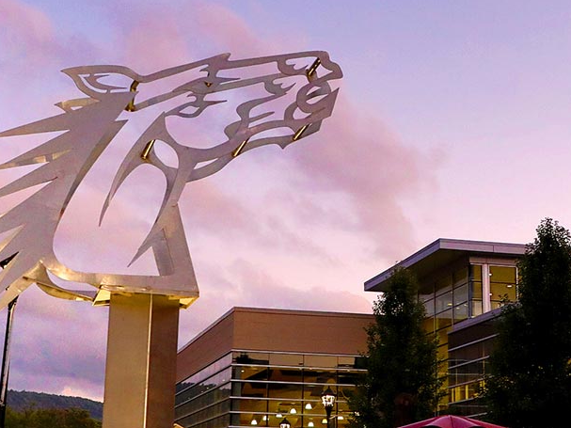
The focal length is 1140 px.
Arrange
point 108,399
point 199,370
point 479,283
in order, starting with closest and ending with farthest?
point 108,399 → point 479,283 → point 199,370

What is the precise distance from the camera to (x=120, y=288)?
3172cm

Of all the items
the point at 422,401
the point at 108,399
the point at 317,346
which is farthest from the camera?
the point at 317,346

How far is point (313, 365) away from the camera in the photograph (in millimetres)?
66038

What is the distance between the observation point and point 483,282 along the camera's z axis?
55.2 metres

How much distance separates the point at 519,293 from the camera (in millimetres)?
33094

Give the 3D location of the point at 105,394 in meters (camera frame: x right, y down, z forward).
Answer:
(-4.88, 4.92, 31.21)

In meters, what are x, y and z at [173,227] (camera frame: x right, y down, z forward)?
(-3.24, 0.38, 33.24)

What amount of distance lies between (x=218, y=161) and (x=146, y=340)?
604 cm

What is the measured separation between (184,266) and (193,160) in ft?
11.2

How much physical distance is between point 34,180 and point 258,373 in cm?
3496

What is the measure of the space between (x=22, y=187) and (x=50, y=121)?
213 cm

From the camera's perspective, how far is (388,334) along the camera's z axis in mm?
42347

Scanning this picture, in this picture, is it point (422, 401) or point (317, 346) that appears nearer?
point (422, 401)

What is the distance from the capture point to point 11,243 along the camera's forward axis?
104ft

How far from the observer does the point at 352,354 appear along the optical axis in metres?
66.7

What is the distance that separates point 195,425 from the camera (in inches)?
3033

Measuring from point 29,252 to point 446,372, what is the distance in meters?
29.7

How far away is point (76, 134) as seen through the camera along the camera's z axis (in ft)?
109

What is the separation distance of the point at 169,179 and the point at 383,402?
1316 cm

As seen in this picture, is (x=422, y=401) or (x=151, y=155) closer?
(x=151, y=155)

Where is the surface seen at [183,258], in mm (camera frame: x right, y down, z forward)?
(-2902, 1269, 32778)

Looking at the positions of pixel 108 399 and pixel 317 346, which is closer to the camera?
pixel 108 399
